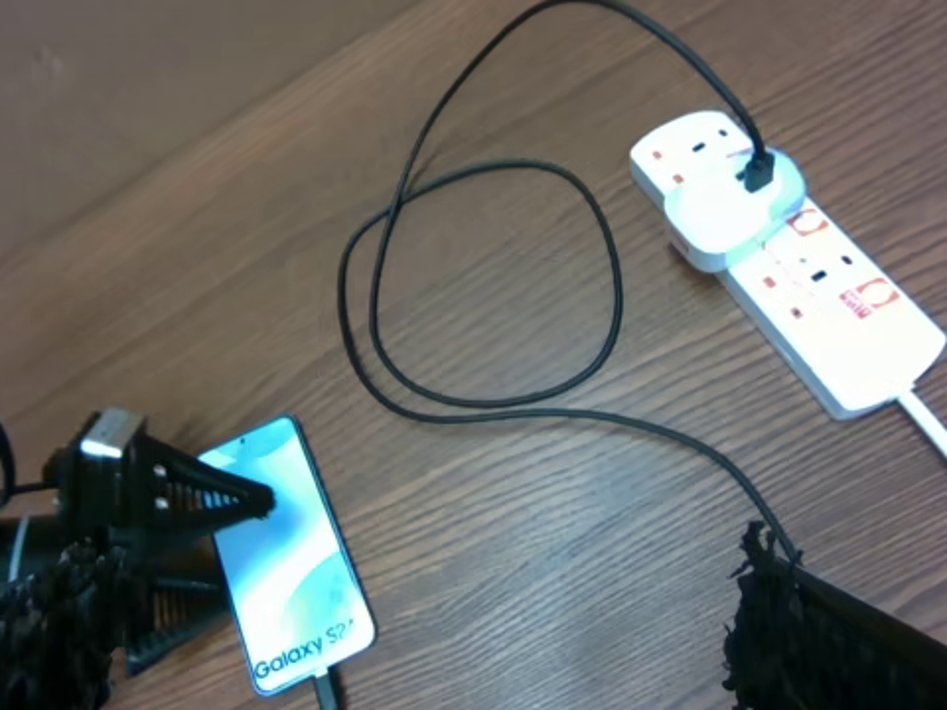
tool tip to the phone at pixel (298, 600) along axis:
22.0 centimeters.
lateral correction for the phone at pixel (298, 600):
Left.
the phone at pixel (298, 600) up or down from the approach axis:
Down.
